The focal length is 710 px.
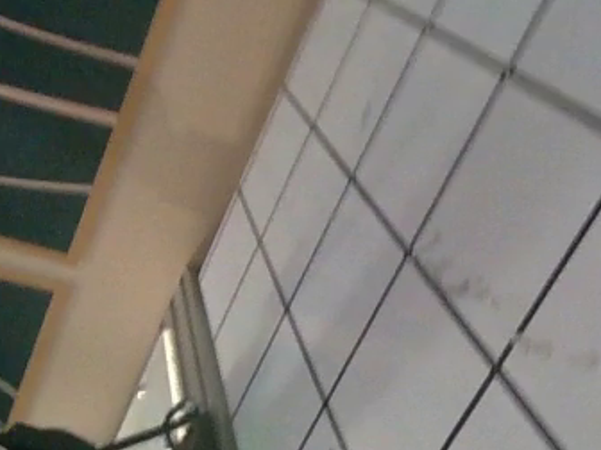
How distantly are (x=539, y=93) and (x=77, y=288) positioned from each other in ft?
1.811

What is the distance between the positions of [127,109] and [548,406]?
51.8 cm

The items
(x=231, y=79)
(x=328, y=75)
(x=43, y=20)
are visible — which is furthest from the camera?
(x=231, y=79)

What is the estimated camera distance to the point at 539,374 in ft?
0.816

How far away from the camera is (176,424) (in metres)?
0.513

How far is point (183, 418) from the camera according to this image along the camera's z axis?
1.773 ft

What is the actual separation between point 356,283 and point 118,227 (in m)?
0.375

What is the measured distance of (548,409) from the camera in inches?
9.42

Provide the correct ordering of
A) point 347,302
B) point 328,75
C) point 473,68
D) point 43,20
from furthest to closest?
point 43,20 > point 328,75 > point 347,302 > point 473,68

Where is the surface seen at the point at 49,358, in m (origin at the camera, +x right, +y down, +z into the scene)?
(-0.259, 0.140, 0.759)

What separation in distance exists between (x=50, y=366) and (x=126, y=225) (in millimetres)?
181

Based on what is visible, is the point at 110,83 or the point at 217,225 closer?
the point at 110,83

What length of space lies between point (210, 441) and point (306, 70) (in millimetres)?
301

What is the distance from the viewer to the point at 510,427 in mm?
254

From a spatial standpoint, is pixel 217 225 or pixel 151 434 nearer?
pixel 151 434

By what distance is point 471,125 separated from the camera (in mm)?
344

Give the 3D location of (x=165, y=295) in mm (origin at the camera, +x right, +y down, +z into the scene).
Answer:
(-139, 75, 756)

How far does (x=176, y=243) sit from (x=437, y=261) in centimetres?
44.2

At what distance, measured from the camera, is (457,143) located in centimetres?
35.1

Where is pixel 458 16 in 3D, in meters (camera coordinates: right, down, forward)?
(0.087, -0.113, 0.388)

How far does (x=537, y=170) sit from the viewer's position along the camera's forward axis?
287 mm

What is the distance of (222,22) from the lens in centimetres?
65.0

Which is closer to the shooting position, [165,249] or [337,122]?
[337,122]
